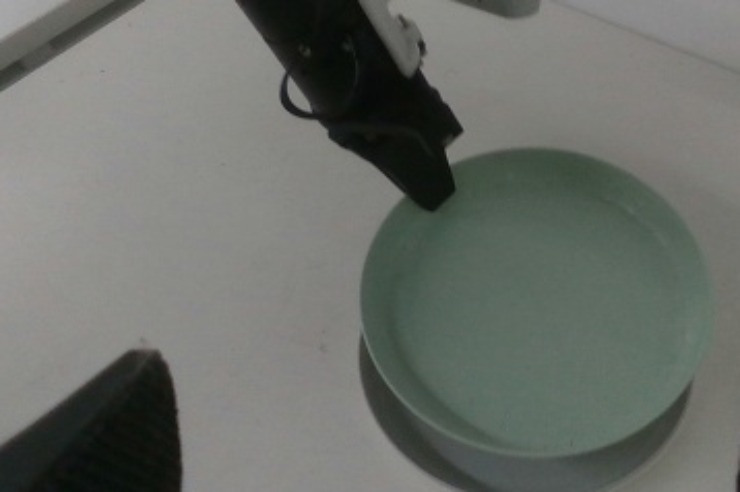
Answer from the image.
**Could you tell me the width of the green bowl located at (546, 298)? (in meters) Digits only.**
0.181

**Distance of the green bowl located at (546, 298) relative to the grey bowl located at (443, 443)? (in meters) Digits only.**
0.095

